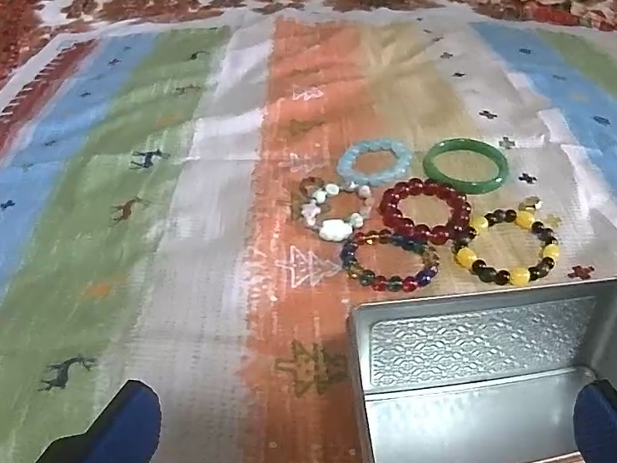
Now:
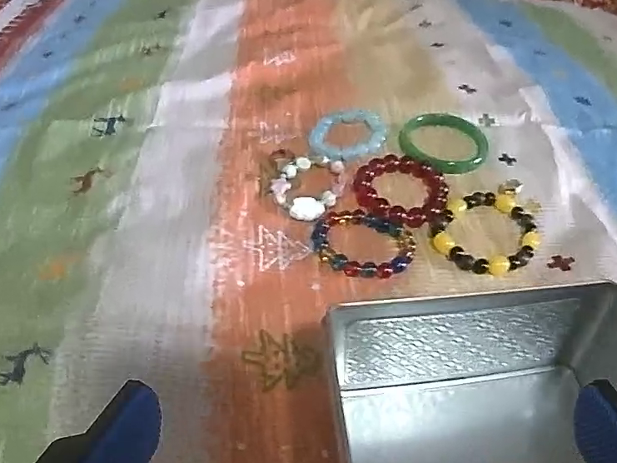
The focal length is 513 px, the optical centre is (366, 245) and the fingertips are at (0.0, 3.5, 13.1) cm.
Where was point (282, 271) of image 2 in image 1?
[313, 287]
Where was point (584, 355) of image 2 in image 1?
[602, 356]
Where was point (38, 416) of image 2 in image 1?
[81, 419]
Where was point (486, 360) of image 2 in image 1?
[507, 362]
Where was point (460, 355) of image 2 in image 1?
[481, 356]
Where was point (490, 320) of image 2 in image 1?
[507, 319]
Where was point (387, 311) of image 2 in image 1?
[406, 311]
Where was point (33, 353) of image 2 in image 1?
[77, 362]
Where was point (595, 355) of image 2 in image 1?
[612, 355]
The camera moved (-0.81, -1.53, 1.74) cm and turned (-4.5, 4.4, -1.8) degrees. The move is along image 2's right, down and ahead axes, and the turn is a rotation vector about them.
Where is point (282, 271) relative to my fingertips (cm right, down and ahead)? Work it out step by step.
Same point in image 1: (313, 287)
Lens distortion: small
With the camera's turn undone = (313, 287) rotated by (4.5, -4.4, 1.8) degrees = (272, 245)
Disparity in y = 245 - 271 = -26 px
Pixels from centre = 245 - 245 = 0 px
Depth = (focal length * move down - pixels from centre * move ahead) / disparity = (513 * (-1.53) - 0 * 1.74) / (-26) = (-784.89 - 0) / (-26) = -784.89 / (-26) = 30.2 cm
Right of the camera = (x - centre x) * depth / focal length = (282 - 366) * 30.2 / 513 = -4.9 cm
Down from the camera = (y - centre y) * depth / focal length = (271 - 245) * 30.2 / 513 = 1.5 cm
Offset = (right, down, depth) - fingertips = (-4.9, 1.5, 30.2) - (0.0, 3.5, 13.1) = (-4.9, -2.0, 17.1) cm
Would closing now pinch that exact spot? no
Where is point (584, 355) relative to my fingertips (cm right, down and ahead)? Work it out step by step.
Same point in image 1: (602, 356)
Lens distortion: significant, but it mostly cancels in the depth
With the camera's turn undone = (602, 356) rotated by (4.5, -4.4, 1.8) degrees = (550, 318)
Disparity in y = 318 - 355 = -37 px
Pixels from centre = 318 - 245 = 73 px
Depth = (focal length * move down - pixels from centre * move ahead) / disparity = (513 * (-1.53) - 73 * 1.74) / (-37) = (-784.89 - 127.02) / (-37) = -911.91 / (-37) = 24.6 cm
Right of the camera ~ 11.3 cm
Down from the camera ~ 5.8 cm
Offset = (right, down, depth) - fingertips = (11.3, 5.8, 24.6) - (0.0, 3.5, 13.1) = (11.3, 2.3, 11.5) cm
Would closing now pinch that exact spot? no
